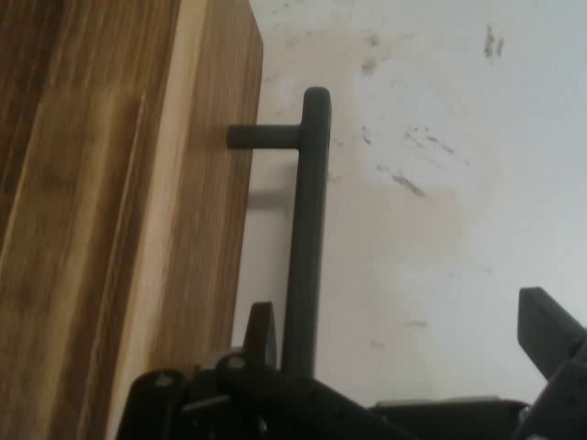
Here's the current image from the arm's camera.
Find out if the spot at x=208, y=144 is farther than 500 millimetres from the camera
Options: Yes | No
No

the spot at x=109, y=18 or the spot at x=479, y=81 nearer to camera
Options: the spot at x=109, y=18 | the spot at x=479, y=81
the spot at x=109, y=18

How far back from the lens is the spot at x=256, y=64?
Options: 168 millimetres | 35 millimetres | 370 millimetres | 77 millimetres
370 millimetres

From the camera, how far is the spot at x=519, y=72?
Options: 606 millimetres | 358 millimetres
358 millimetres

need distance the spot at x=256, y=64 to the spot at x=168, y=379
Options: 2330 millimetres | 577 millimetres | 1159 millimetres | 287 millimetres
287 millimetres

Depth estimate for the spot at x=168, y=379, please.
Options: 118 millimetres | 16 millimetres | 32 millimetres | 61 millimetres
118 millimetres

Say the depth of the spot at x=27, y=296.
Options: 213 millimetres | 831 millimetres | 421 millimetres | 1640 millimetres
213 millimetres

